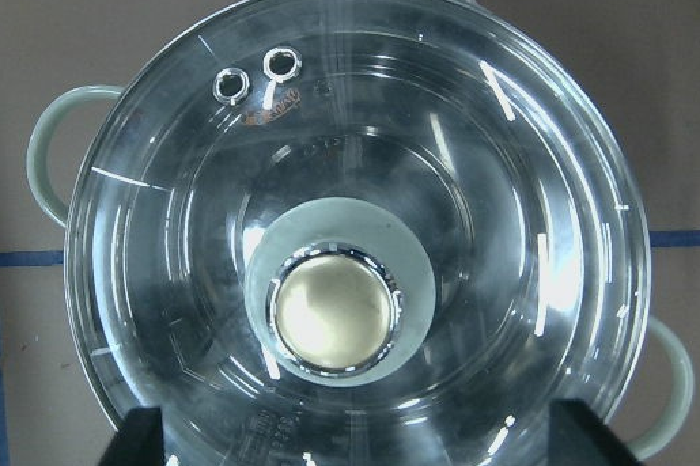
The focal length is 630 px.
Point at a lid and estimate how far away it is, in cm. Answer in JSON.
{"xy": [358, 242], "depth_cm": 21.7}
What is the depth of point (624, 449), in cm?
12.1
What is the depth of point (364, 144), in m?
0.325
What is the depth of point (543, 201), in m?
0.281
